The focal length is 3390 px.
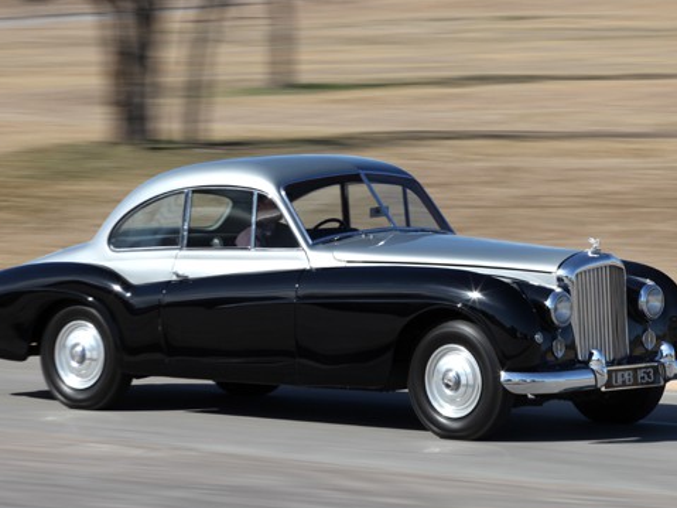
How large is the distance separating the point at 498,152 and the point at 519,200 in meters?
6.83

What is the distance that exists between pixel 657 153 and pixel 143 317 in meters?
25.7

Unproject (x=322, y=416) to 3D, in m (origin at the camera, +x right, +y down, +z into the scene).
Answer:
(-0.10, 1.01, 20.95)

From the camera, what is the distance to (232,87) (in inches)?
3100

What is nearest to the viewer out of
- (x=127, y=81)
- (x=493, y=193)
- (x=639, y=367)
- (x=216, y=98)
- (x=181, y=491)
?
(x=181, y=491)

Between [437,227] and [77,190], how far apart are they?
2419 centimetres

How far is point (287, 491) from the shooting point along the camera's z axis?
16044 millimetres

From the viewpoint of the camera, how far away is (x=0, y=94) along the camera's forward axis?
7610cm

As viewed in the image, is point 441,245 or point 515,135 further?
point 515,135

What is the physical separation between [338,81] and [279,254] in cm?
5780

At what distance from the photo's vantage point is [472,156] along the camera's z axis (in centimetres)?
4648

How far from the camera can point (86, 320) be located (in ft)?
69.4

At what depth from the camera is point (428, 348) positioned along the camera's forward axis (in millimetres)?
18563

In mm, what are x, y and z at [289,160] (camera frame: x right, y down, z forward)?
(-307, -578, 21000)

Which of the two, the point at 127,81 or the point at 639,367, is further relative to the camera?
the point at 127,81

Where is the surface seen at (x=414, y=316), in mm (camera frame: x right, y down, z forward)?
(418, 341, 18548)

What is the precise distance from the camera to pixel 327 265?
19.4 m

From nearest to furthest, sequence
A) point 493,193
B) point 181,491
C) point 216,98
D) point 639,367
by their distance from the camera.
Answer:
point 181,491, point 639,367, point 493,193, point 216,98

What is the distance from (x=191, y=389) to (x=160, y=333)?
333 cm

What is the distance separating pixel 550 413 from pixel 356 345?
8.58ft

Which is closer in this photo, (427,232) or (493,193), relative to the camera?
(427,232)

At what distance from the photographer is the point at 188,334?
66.6ft

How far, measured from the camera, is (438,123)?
56.1 metres
